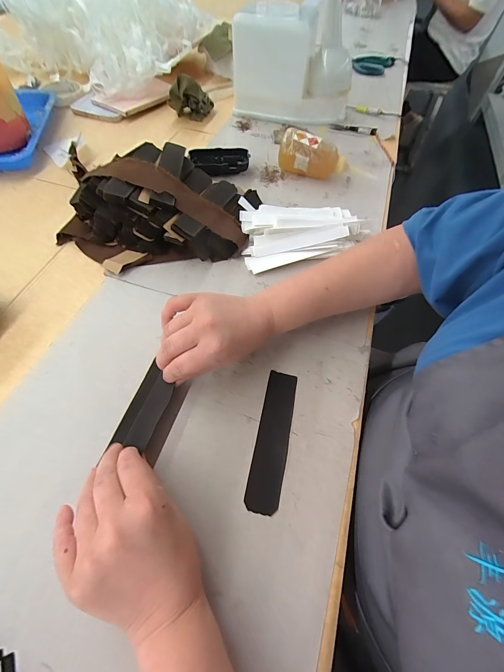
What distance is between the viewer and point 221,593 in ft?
0.780

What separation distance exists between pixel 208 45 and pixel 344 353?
0.863 m

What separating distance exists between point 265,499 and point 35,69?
41.74 inches

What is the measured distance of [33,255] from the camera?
42.0 centimetres

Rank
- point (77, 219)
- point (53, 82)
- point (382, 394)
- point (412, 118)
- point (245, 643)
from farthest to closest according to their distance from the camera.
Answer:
1. point (412, 118)
2. point (53, 82)
3. point (77, 219)
4. point (382, 394)
5. point (245, 643)

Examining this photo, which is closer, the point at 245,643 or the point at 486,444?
the point at 486,444

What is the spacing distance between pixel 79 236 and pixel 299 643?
1.728ft

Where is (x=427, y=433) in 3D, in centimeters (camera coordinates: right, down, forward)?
(12.8, 7.1, 21.0)

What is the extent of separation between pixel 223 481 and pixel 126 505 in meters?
0.096

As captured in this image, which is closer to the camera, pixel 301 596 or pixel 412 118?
pixel 301 596

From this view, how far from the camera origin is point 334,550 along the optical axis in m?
0.252

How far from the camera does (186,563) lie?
21.0cm

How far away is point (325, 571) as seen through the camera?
24.5 cm

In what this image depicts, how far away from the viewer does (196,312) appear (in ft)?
0.936

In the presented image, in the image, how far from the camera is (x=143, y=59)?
0.604 meters

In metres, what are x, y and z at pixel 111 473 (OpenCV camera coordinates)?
(-0.113, 0.110, 0.233)

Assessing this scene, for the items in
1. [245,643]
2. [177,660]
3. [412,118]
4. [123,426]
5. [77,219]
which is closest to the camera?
[177,660]

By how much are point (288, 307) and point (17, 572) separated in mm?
337

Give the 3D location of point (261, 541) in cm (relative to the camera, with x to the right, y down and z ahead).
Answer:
(0.8, 18.1, 25.5)

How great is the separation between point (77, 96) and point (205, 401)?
768mm

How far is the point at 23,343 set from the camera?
0.351 meters

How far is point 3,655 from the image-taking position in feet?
0.714
